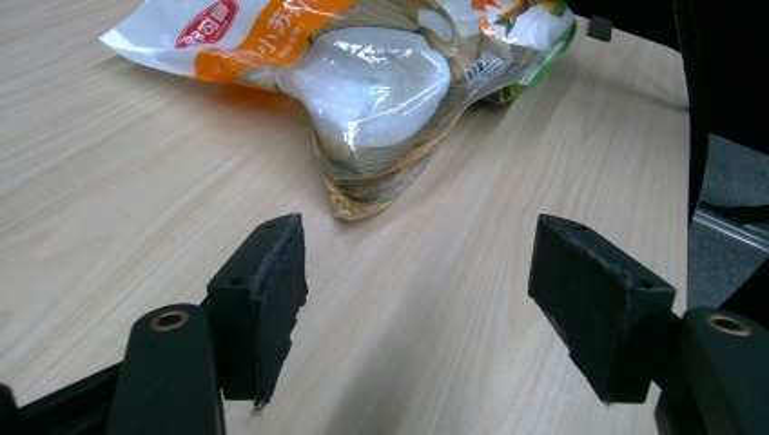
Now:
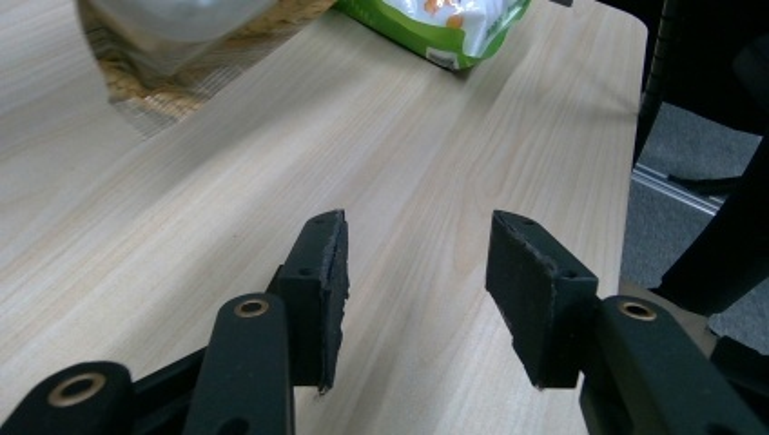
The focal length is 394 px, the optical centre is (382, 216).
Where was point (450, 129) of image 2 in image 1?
[498, 172]
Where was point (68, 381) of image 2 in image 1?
on the gripper
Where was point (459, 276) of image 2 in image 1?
[518, 334]
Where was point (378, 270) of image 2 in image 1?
[433, 327]
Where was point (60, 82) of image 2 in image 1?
[116, 125]
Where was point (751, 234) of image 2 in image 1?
out of view
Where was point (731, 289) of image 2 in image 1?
out of view
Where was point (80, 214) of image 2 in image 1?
[135, 263]
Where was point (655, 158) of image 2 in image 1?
hidden
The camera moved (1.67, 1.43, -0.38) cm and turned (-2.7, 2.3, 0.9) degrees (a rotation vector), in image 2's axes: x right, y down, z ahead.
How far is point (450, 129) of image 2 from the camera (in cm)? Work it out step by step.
Same point in image 1: (498, 172)
Lens distortion: small
Without the rotation = (498, 172) rotated by (2.7, -2.3, -0.9) degrees = (481, 152)
Parallax in x = 481 - 450 = 31 px
Pixels from centre = 481 - 382 = 99 px
Depth = (focal length × move right - pixels from centre × move ahead) / parallax = (394 × 1.67 - 99 × (-0.38)) / 31 = (657.98 - (-37.62)) / 31 = 695.6 / 31 = 22.4 cm
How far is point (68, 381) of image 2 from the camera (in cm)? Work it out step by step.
Same point in image 1: it moves with the camera, so can't triangulate
Estimated depth ≈ 5.4 cm
